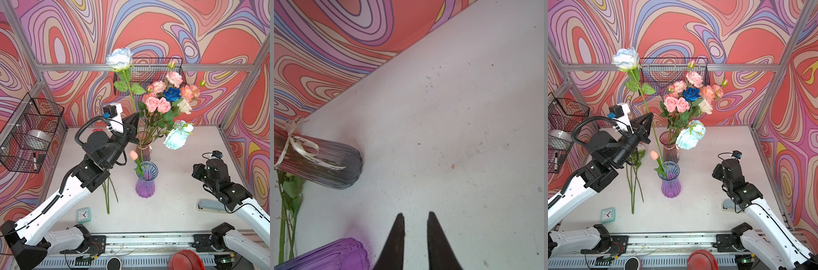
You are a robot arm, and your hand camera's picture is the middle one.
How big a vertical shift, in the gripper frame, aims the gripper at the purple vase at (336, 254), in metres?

0.188 down

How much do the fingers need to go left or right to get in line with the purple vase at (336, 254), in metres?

0.122 left

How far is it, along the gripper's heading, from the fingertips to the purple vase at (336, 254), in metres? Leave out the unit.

0.077

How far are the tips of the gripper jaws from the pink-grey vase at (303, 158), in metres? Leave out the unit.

0.263

